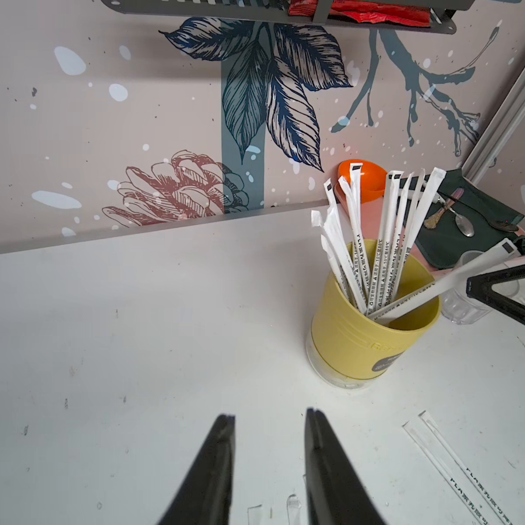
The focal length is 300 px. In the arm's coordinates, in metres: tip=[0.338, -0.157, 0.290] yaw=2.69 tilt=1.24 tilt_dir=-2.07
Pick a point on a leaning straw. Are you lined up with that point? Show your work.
Leaning straw: at (424, 289)
Spot straight below the gripper: (236, 517)
Offset right in the image ≈ 0.168 m
Offset up in the image ≈ 0.155 m
Image right, in the arm's axes = (cos(yaw), sin(yaw)) = (cos(2.69), sin(2.69)) = (-0.900, 0.436)
Image up, in the arm's axes = (-sin(yaw), cos(yaw)) = (-0.436, -0.900)
Move = offset right × image right + offset up × image up = 0.168 × (-0.900, 0.436) + 0.155 × (-0.436, -0.900) = (-0.219, -0.066) m
Target = tip + move = (0.338, -0.157) + (-0.219, -0.066) = (0.119, -0.223) m
Length of the move = √((-0.219)² + (-0.066)²) = 0.229 m
Lined up (within 0.02 m)? 0.229 ≥ 0.02, so no
